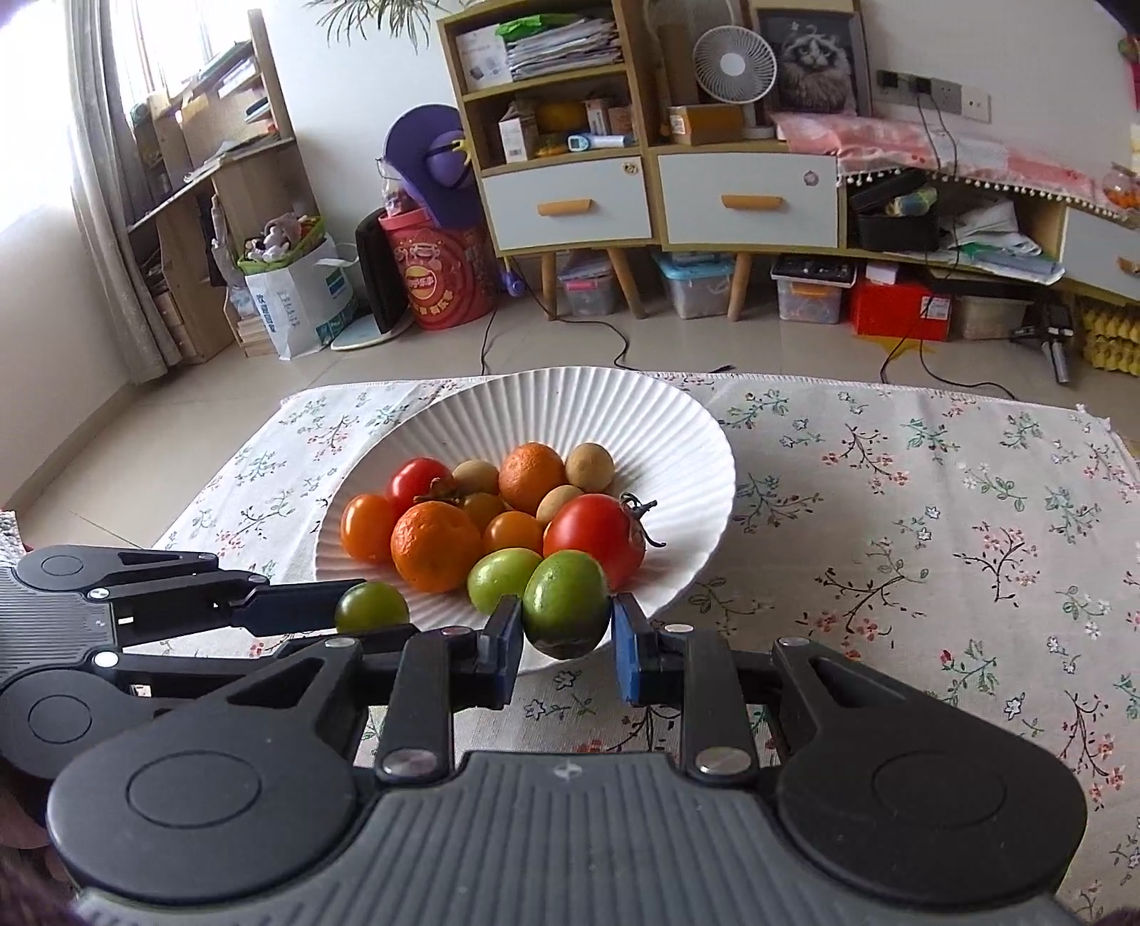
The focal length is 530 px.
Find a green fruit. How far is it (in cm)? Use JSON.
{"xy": [568, 592], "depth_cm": 13.3}
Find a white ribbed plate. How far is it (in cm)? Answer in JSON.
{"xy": [670, 451], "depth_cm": 26.3}
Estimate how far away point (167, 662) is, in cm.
10.4
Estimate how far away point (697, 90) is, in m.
0.871
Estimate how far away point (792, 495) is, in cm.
27.2
